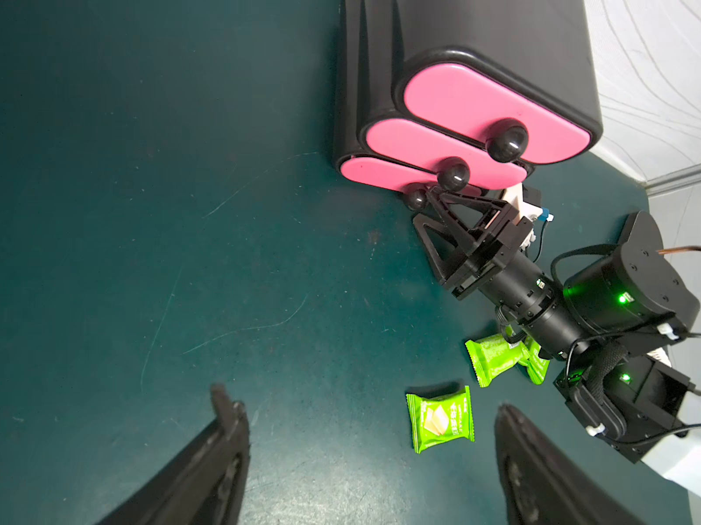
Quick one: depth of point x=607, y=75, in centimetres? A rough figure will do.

About 44 centimetres.

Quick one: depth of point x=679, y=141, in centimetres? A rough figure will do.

About 54 centimetres.

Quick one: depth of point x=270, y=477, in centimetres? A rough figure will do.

About 26 centimetres.

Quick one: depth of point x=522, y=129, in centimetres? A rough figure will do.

About 21 centimetres.

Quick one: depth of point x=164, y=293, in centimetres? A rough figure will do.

About 25 centimetres.

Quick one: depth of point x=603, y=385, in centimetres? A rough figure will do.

About 23 centimetres.

